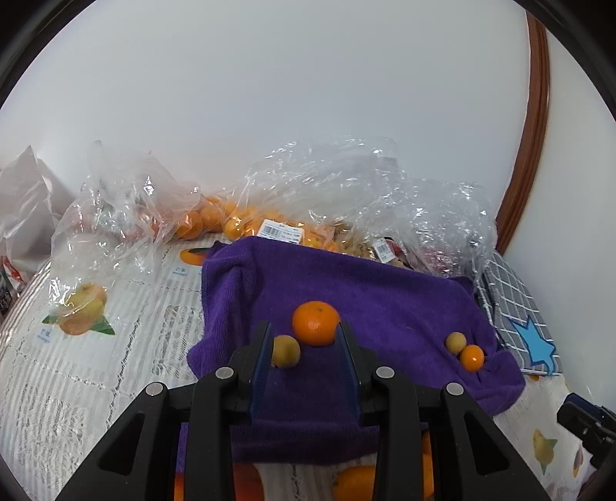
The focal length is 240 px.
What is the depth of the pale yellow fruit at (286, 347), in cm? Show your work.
Actual span ≈ 2.5 cm
Endpoints: (284, 368), (288, 335)
Span in the image = √((288 - 284)² + (368 - 335)²) = 33 px
Distance from the camera = focal length · actual span / span in the image = 240 · 2.5 / 33 = 18.2 cm
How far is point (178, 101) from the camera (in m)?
0.275
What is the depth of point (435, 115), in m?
0.359
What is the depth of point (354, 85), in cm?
31.5
